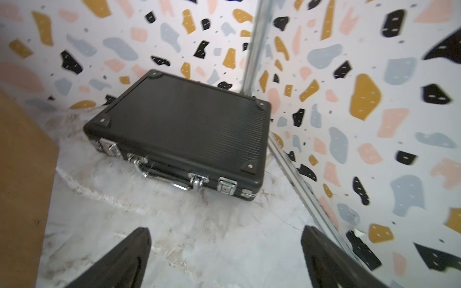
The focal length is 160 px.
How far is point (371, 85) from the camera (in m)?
0.229
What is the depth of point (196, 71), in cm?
42.7
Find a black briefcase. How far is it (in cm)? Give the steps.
Pixel: (182, 132)
Edges: (102, 110), (266, 156)
Size in the image = sqrt((266 - 102)^2 + (156 - 110)^2) = 170 px
Physical size: about 28.6 cm
Distance from the camera = focal length * physical size / size in the image = 160 * 28.6 / 170 = 26.9 cm
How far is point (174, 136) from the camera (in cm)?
26.3
